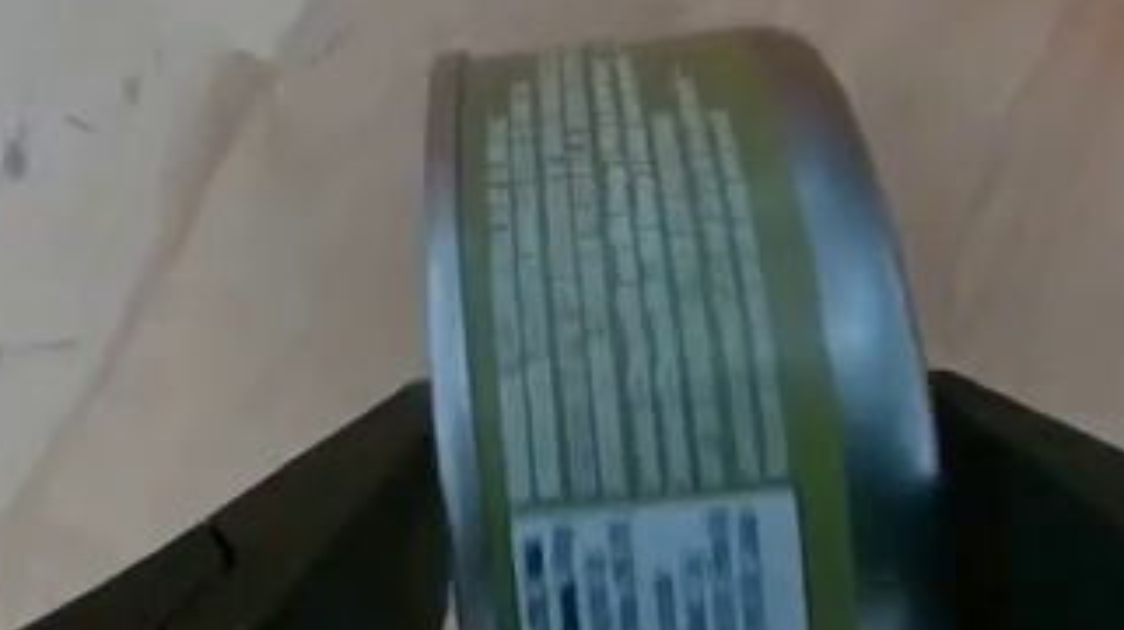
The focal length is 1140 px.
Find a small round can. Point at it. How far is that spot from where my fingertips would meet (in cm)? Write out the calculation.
Where the fingertips would meet: pixel (678, 413), depth ≈ 11.0 cm
Small round can: pixel (667, 446), depth ≈ 8.0 cm
Ahead = object depth - fingertip depth = 8.0 - 11.0 = -3.0 cm
Right of the fingertips ≈ -0.3 cm
Down from the fingertips ≈ -0.3 cm
Distance = √(ahead² + right² + down²) = √((-3.0)² + (-0.3)² + (-0.3)²) = 3.0 cm
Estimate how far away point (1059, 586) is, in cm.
7.8
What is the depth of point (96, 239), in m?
0.161
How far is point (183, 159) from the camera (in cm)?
16.0
